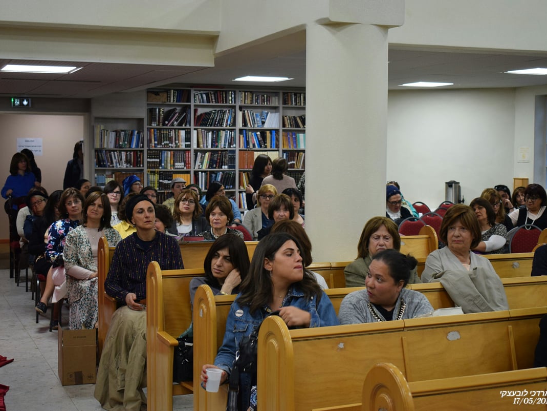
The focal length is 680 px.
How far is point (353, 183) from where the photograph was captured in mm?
5171

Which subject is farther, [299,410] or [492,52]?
[492,52]

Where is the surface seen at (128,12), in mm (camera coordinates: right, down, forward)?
(-1393, -1858, 6553)

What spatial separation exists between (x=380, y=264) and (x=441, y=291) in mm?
754

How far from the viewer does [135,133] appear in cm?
1121

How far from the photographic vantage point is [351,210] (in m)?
5.17

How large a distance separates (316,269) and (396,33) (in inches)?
103

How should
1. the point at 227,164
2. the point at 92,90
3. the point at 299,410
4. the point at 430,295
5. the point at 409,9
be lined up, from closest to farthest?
the point at 299,410 → the point at 430,295 → the point at 409,9 → the point at 92,90 → the point at 227,164

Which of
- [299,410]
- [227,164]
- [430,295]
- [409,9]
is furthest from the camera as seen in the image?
[227,164]

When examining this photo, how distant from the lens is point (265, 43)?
6.19m

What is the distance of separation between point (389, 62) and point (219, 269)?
528 cm

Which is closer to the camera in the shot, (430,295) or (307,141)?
(430,295)

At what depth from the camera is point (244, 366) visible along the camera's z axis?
3.04 m

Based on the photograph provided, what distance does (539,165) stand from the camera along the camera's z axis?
12286 mm

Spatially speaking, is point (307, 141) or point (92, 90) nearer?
point (307, 141)

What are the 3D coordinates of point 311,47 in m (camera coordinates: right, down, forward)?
(0.29, -1.20, 5.18)

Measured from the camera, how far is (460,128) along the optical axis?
12.8 metres

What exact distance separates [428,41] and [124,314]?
371 centimetres

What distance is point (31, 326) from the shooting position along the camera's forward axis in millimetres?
6935

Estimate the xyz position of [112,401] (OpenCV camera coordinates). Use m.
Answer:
(-1.09, 1.32, 4.61)

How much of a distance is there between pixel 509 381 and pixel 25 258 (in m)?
7.65

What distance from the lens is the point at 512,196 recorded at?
9404 millimetres

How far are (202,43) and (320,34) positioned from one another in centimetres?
243
